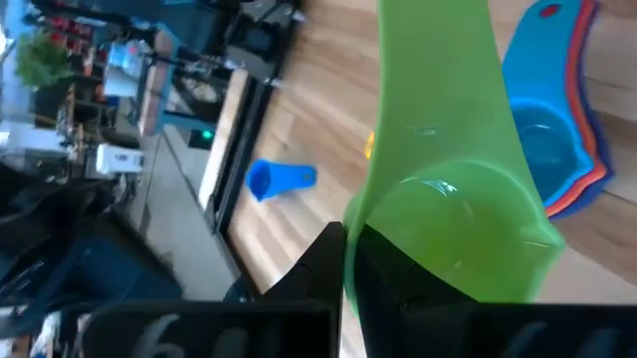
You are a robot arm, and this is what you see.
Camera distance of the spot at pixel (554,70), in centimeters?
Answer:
18.0
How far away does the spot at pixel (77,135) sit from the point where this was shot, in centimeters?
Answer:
355.2
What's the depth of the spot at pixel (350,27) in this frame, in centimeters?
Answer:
41.4
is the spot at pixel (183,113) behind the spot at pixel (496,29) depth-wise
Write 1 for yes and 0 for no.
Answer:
1
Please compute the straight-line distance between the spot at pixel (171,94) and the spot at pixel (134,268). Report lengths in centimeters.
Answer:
160.3
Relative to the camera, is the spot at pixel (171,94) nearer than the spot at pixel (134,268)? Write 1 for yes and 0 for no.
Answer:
0
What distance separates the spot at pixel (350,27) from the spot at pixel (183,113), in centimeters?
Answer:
146.2
